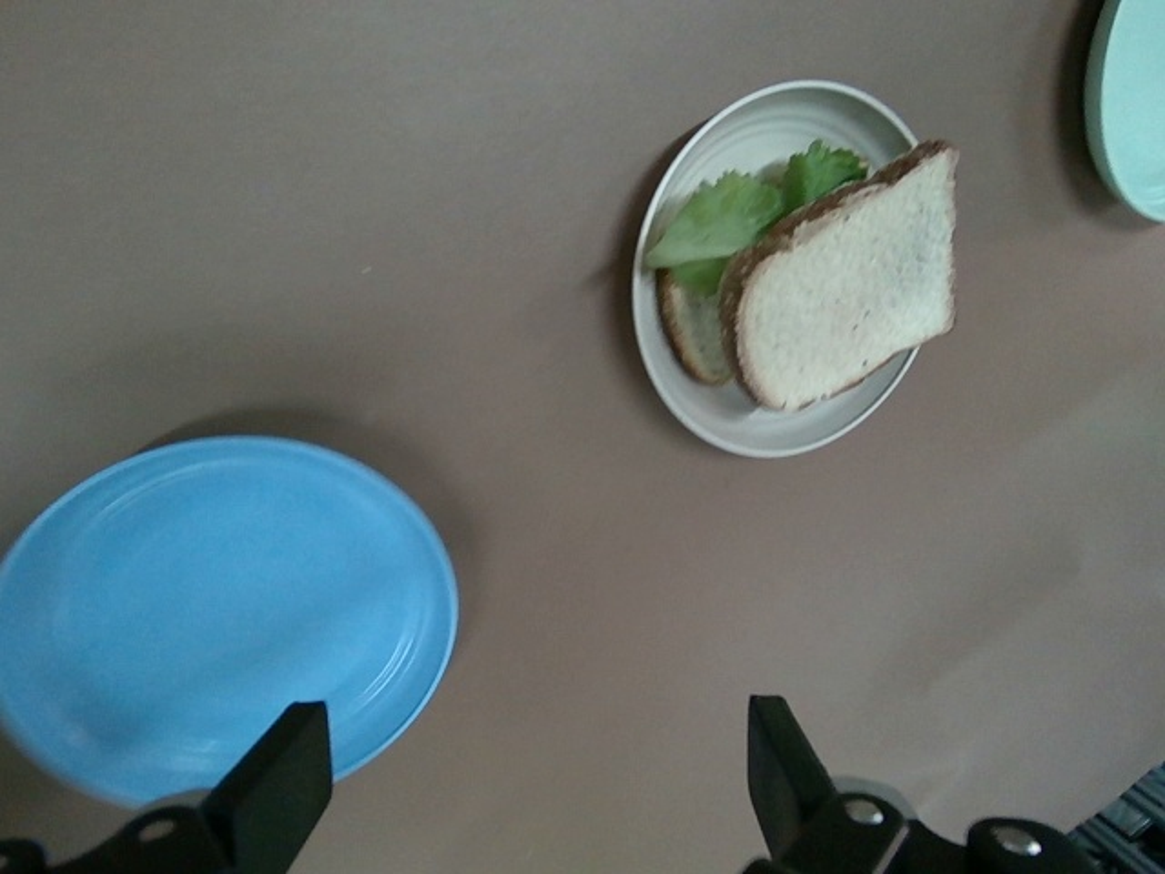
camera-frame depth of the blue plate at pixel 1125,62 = 44 centimetres
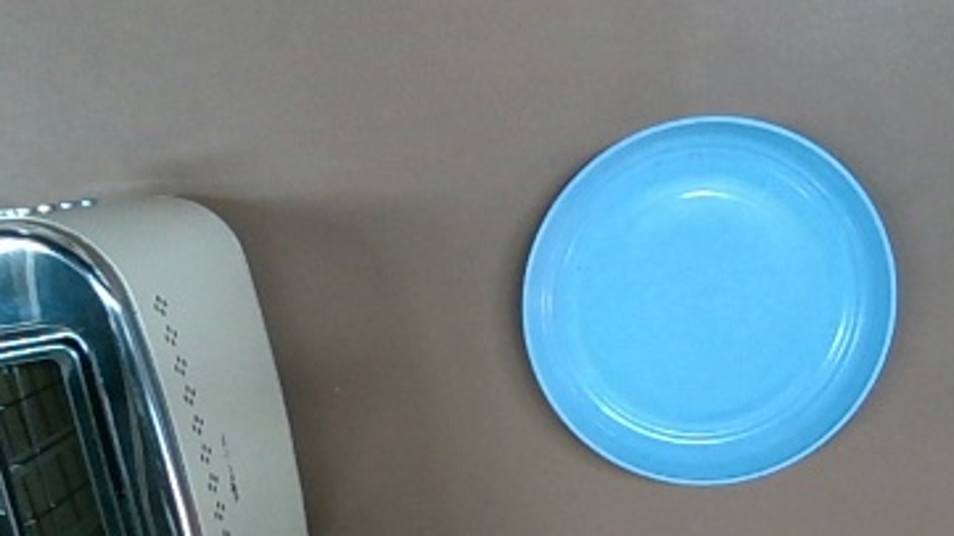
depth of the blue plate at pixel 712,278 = 56 centimetres
